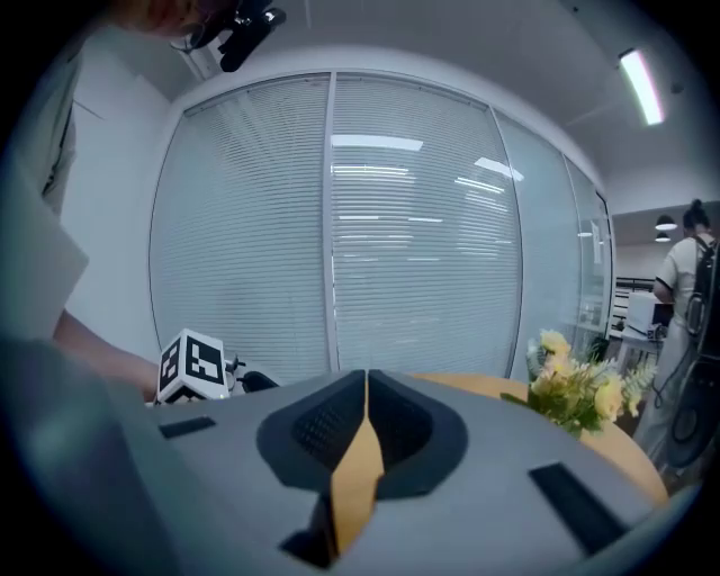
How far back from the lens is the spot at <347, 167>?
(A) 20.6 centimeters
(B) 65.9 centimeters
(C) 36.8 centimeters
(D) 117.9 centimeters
(B) 65.9 centimeters
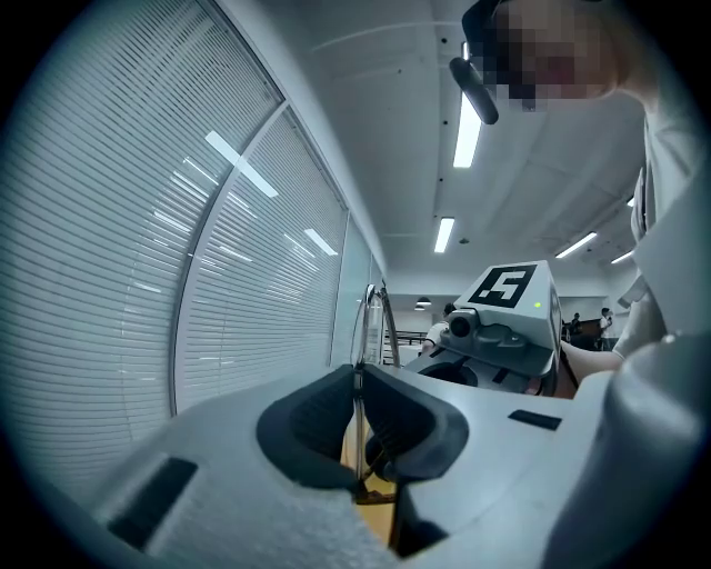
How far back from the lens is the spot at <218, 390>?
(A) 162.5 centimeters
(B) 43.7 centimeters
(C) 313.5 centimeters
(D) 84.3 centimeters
(B) 43.7 centimeters
